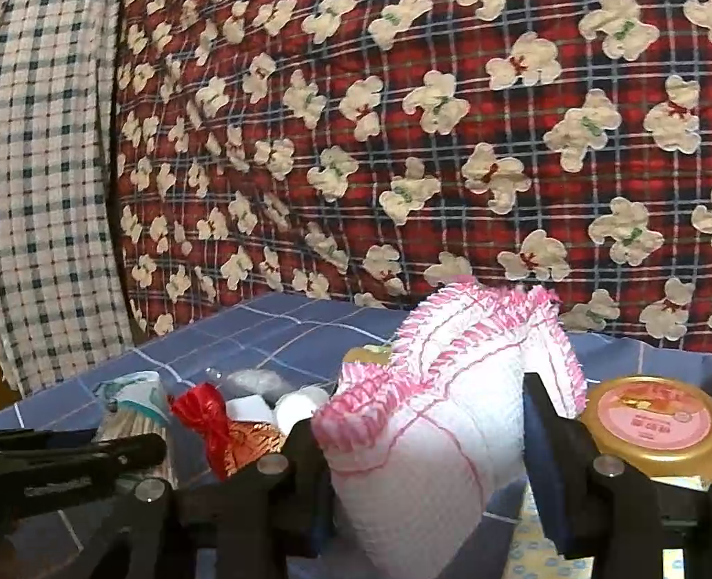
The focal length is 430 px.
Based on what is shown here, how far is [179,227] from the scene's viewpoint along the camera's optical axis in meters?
0.805

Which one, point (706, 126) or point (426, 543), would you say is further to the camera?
point (706, 126)

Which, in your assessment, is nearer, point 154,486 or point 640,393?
point 154,486

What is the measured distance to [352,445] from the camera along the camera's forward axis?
83 mm

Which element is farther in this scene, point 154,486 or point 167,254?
point 167,254

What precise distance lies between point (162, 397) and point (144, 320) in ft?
2.464

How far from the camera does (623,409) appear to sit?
0.214 m

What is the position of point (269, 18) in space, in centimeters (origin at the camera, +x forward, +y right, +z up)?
(51.3, -14.3, 38.2)

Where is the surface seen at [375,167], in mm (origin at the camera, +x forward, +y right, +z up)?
(491, 20, 145)

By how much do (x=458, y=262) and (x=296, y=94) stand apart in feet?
1.019

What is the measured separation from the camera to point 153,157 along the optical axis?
0.800 metres

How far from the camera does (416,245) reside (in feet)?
1.618

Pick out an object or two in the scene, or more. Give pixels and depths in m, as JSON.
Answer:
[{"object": "gold-lidded jar", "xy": [653, 420], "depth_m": 0.196}, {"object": "red bear-print quilt", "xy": [571, 76], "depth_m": 0.329}]

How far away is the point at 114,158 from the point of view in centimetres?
86.1

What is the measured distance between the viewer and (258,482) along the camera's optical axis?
0.077 m

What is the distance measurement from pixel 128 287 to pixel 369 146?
0.722m

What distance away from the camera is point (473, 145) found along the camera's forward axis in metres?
0.409

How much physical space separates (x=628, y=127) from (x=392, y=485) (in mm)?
391
